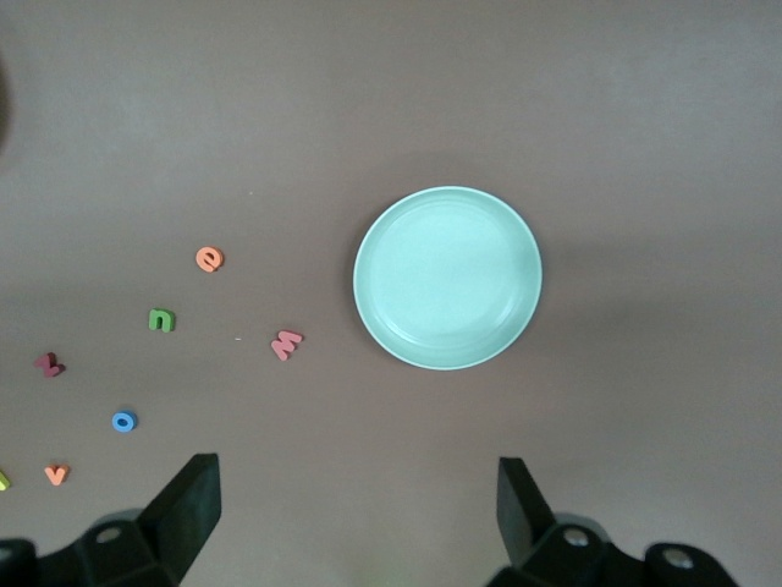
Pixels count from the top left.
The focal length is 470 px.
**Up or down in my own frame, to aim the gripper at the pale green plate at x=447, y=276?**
up

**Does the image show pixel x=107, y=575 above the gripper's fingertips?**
no

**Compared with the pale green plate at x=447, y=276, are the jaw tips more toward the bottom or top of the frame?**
bottom

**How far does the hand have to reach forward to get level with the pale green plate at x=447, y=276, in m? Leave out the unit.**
0.360

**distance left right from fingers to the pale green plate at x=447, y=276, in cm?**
right: 7.3

